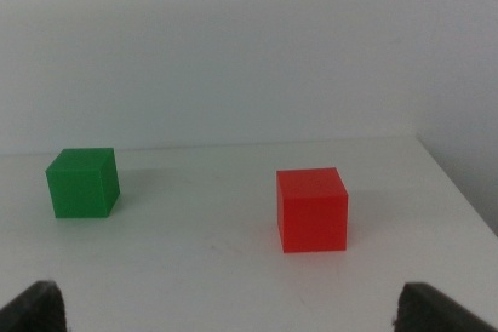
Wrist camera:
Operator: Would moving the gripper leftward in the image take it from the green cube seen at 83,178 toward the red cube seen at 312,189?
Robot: no
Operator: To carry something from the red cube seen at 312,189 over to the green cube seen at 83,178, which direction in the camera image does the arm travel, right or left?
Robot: left
